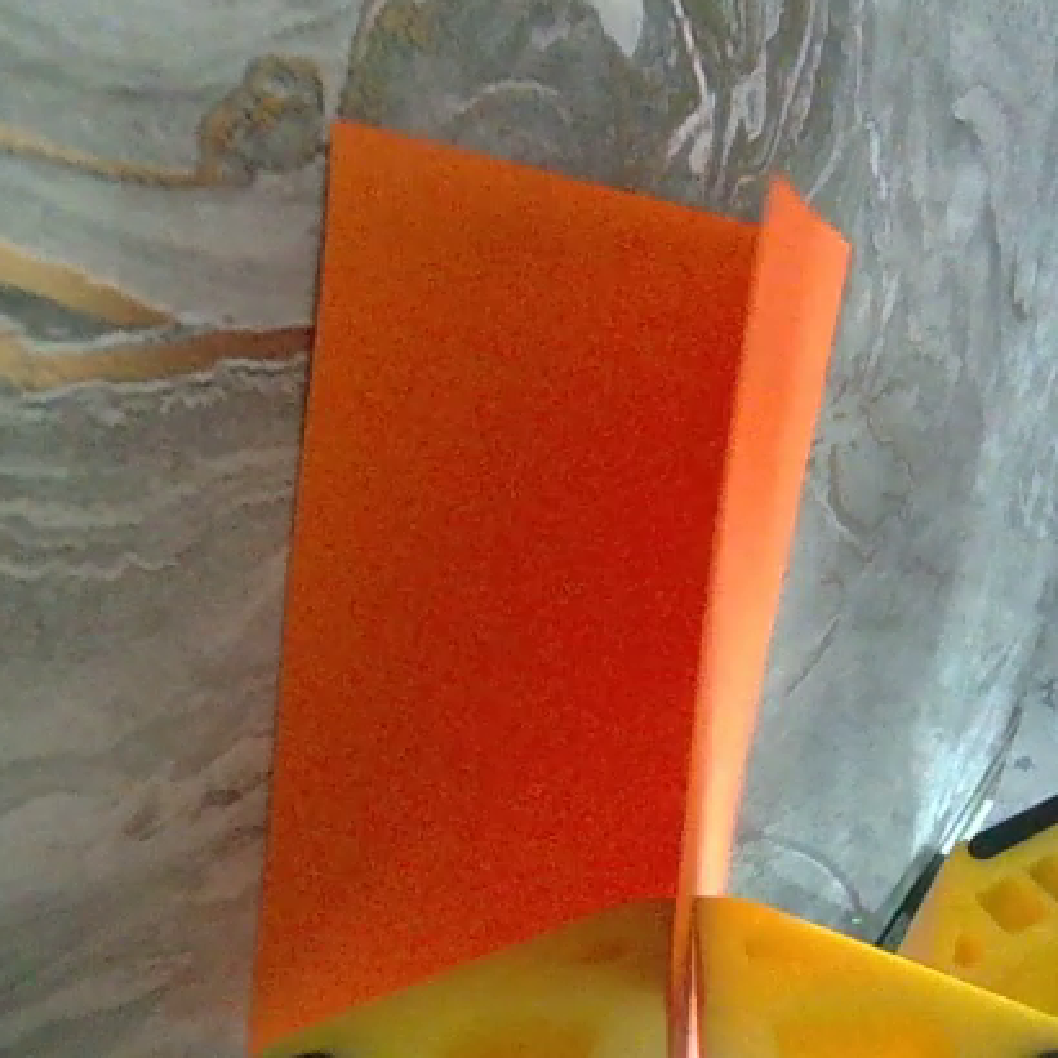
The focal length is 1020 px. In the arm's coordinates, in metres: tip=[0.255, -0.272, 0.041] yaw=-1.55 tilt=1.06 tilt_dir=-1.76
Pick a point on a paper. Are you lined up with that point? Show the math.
Paper: pixel (501, 550)
Where the gripper would land if lowered vertically: (555, 891)
Offset right in the picture ≈ 0.006 m, ignoring height (the point only appears left of the landing spot because of the viewpoint)
Offset up in the picture ≈ 0.035 m
Picture right, in the arm's axes = (cos(yaw), sin(yaw)) = (cos(-1.55), sin(-1.55)) = (0.021, -1.000)
Picture up, in the arm's axes = (-sin(yaw), cos(yaw)) = (1.000, 0.021)
Move = offset right × picture right + offset up × picture up = 0.006 × (0.021, -1.000) + 0.035 × (1.000, 0.021) = (0.035, -0.005) m
New position = tip + move = (0.255, -0.272) + (0.035, -0.005) = (0.290, -0.277) m
Length of the move = √(0.035² + (-0.005)²) = 0.035 m
Lined up (within 0.02 m)? 0.035 ≥ 0.02, so no
